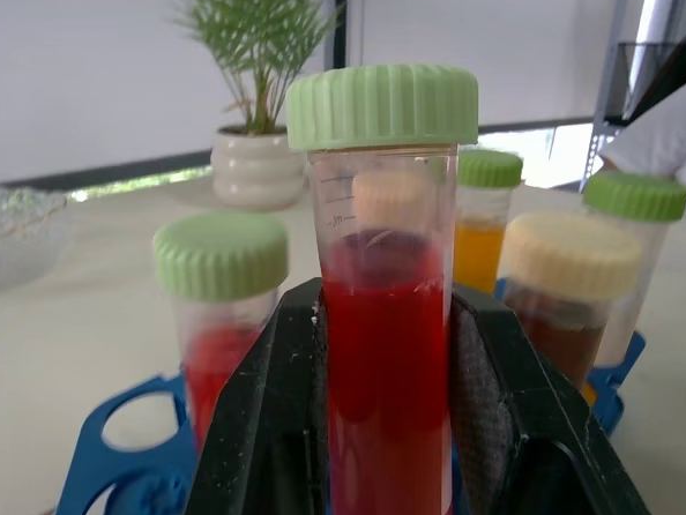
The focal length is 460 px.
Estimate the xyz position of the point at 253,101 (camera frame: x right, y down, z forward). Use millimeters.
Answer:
(-94, -164, 476)

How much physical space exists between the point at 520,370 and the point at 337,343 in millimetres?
36

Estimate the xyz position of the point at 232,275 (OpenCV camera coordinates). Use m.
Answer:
(-0.026, 0.004, 0.107)

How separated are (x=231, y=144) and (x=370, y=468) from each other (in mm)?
415

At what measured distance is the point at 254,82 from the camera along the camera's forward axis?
1.505 ft

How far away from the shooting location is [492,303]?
8.6cm

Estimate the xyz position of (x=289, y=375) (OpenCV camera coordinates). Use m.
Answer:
(-0.008, 0.017, 0.064)

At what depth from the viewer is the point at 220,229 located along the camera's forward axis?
0.12m

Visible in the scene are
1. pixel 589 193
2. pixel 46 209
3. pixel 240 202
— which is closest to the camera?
pixel 589 193

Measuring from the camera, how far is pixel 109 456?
145mm

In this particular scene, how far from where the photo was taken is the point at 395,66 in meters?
0.07

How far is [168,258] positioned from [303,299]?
41mm

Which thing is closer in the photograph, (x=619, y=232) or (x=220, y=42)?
(x=619, y=232)

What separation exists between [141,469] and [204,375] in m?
0.05

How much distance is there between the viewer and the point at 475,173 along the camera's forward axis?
0.676 ft

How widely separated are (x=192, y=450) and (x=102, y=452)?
0.098ft

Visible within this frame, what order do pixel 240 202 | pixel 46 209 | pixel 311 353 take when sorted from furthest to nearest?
pixel 240 202
pixel 46 209
pixel 311 353

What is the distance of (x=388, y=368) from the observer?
0.273 ft

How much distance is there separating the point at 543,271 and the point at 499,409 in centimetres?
6.1

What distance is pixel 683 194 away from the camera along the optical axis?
0.17 m

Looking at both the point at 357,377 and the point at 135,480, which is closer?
the point at 357,377

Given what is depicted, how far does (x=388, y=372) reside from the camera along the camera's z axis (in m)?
0.08

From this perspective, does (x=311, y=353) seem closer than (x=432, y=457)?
Yes
